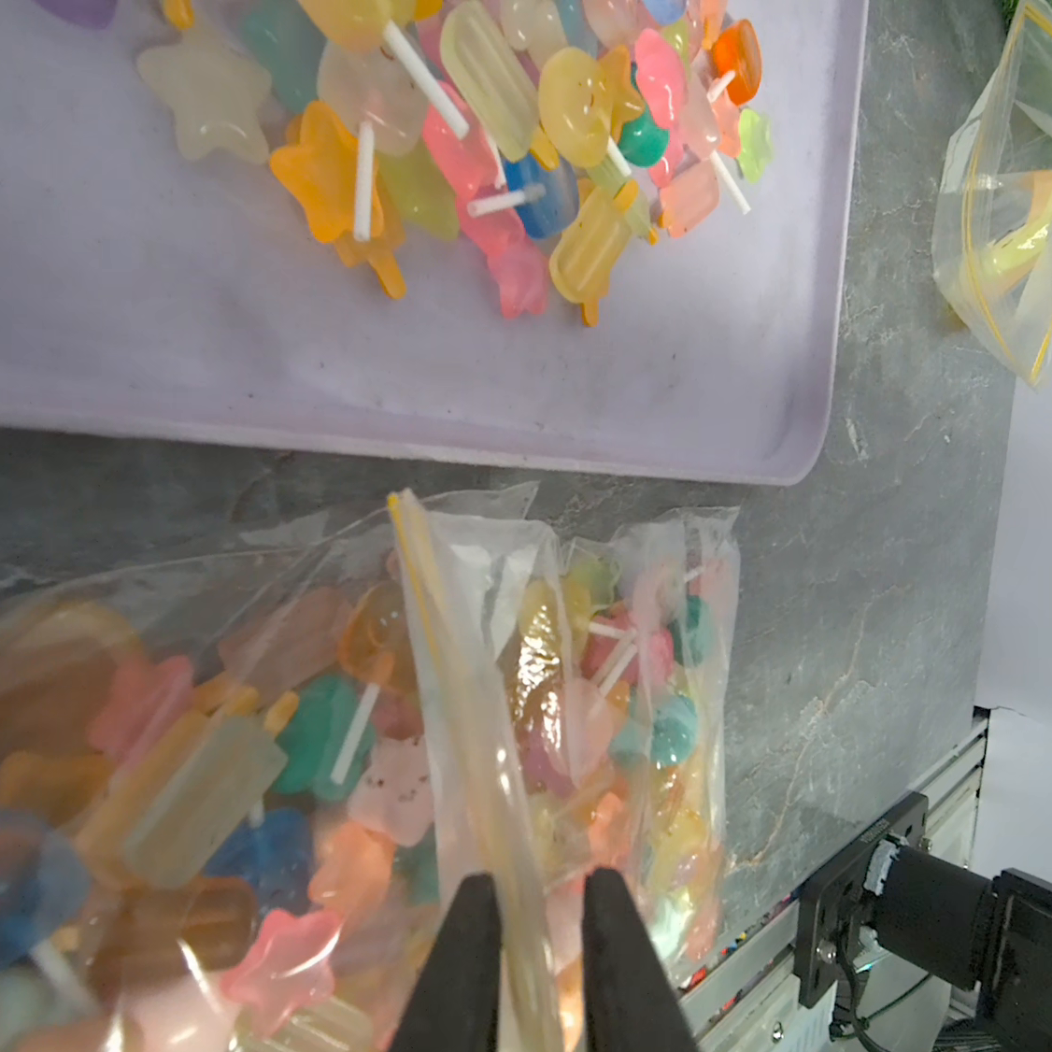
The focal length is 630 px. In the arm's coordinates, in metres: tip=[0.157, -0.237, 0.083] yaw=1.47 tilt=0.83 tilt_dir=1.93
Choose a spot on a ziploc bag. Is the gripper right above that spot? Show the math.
Ziploc bag: pixel (1040, 189)
Spot straight below the gripper: (526, 909)
Gap right in the image ≈ 0.376 m
Gap up in the image ≈ 0.195 m
Image right, in the arm's axes = (cos(yaw), sin(yaw)) = (cos(1.47), sin(1.47)) = (0.101, 0.995)
Image up, in the arm's axes = (-sin(yaw), cos(yaw)) = (-0.995, 0.101)
Move = gap right × image right + gap up × image up = 0.376 × (0.101, 0.995) + 0.195 × (-0.995, 0.101) = (-0.156, 0.394) m
New position = tip + move = (0.157, -0.237) + (-0.156, 0.394) = (0.001, 0.157) m
Distance to move = √((-0.156)² + 0.394²) = 0.424 m
Lined up (within 0.02 m)? 0.424 ≥ 0.02, so no
